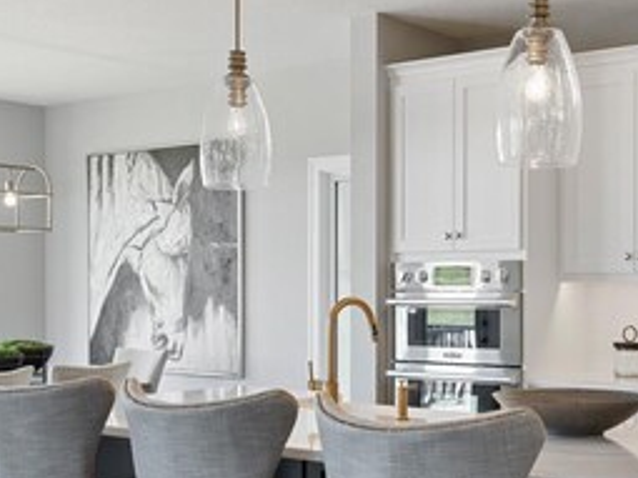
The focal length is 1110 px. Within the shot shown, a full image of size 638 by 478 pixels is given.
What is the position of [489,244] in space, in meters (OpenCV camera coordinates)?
(0.79, 0.02, 5.12)

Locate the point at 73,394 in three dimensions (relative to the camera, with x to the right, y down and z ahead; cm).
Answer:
(-66, 42, 301)

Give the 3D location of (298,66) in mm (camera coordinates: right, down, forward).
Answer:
(-114, -1034, 6792)

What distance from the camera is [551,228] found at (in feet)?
16.9

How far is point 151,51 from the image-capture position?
6353mm

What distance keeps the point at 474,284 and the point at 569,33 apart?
138cm

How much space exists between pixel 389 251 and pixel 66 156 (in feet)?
11.8

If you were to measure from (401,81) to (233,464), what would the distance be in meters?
3.18

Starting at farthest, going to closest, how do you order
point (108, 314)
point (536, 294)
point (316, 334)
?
point (108, 314) → point (316, 334) → point (536, 294)

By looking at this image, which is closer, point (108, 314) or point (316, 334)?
point (316, 334)

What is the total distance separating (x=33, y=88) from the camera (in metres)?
7.62

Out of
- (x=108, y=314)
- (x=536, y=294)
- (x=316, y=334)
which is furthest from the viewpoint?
(x=108, y=314)

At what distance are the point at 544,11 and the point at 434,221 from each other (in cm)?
259

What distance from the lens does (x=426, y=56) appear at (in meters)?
5.80

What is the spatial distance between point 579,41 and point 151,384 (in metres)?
2.83

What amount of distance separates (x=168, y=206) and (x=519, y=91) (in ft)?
16.1

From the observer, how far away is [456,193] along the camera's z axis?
5242mm

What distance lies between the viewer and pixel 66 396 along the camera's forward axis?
301 centimetres

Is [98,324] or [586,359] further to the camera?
[98,324]

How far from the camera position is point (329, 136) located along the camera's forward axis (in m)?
6.63

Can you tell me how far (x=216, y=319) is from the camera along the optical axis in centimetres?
711

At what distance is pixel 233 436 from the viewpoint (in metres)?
2.62
